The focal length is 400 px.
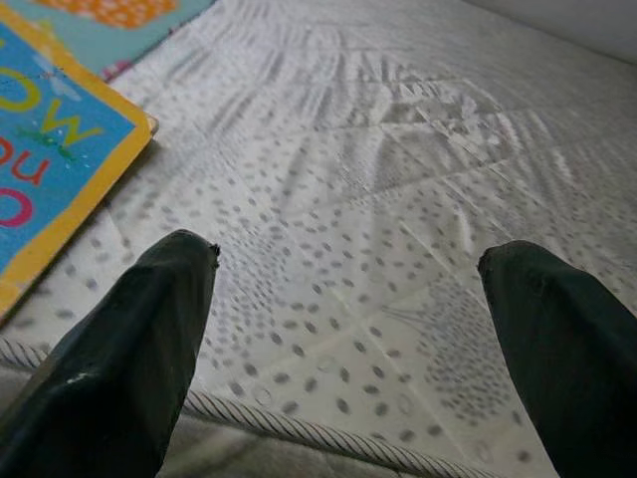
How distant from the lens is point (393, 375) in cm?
23.4

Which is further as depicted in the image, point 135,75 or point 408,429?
point 135,75

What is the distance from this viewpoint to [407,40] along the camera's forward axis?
721 millimetres

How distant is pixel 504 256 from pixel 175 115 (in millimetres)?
335

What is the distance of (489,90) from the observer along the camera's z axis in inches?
25.83

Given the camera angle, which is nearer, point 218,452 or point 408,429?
point 218,452

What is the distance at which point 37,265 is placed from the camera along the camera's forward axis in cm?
21.5

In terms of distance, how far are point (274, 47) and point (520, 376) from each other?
20.92 inches

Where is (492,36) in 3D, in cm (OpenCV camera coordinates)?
(41.1, -47.1, 95.6)

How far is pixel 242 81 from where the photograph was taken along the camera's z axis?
1.430 feet

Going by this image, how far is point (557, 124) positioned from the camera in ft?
2.094

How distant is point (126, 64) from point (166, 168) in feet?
0.520

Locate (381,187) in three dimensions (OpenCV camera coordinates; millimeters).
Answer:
(57, -43, 366)

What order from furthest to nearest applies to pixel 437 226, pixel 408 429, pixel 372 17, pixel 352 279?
1. pixel 372 17
2. pixel 437 226
3. pixel 352 279
4. pixel 408 429

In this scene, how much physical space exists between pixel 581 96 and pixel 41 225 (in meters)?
0.945

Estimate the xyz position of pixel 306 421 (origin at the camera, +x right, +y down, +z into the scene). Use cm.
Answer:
(-0.6, 9.3, 20.2)

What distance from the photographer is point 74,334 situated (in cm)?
6.0

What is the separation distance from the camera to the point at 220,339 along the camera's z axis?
22.0 centimetres

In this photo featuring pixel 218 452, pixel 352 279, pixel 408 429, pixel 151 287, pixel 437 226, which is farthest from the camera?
pixel 437 226

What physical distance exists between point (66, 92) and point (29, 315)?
0.158m

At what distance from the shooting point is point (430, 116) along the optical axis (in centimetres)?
51.4

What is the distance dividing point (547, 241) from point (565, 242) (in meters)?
0.024
